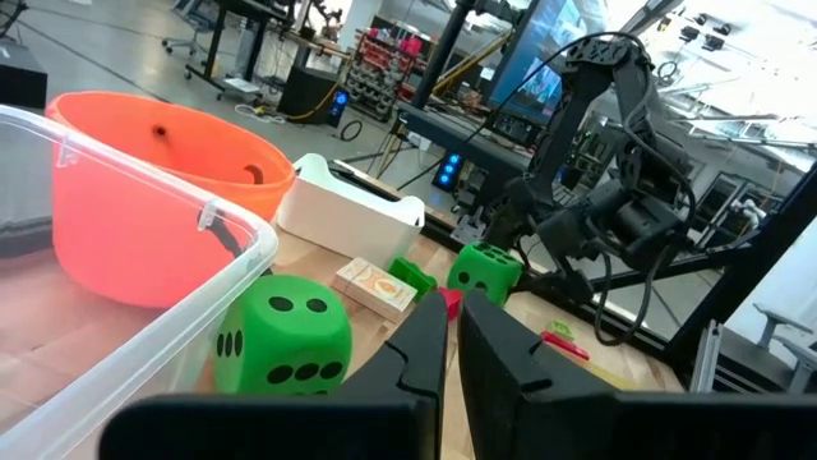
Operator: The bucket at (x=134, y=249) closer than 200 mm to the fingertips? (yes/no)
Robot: no
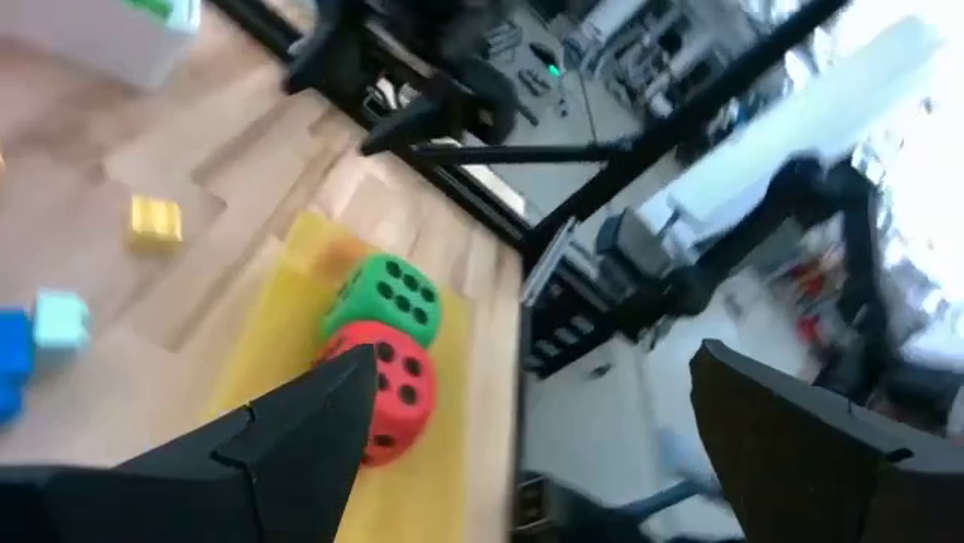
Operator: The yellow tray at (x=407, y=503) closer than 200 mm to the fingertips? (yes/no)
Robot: no
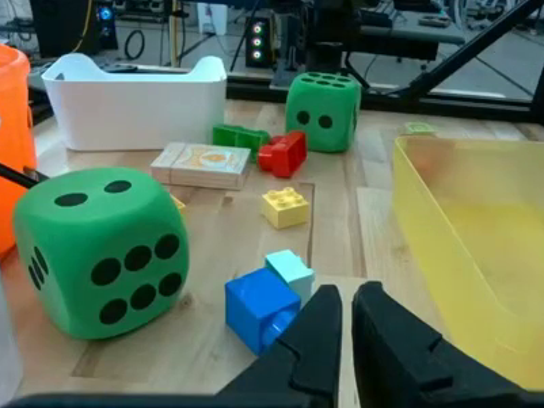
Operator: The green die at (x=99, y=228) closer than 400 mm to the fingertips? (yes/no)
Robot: yes
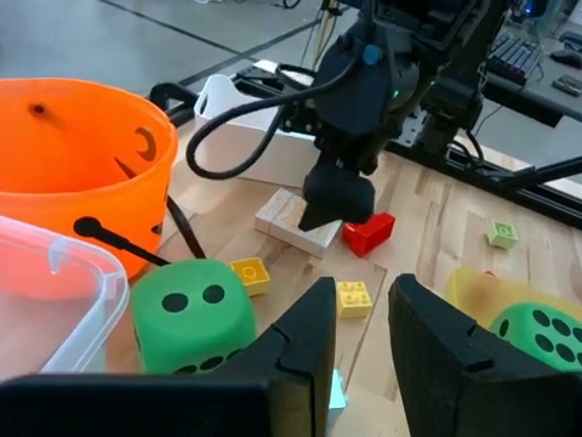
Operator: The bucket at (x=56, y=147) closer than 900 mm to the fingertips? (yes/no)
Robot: yes
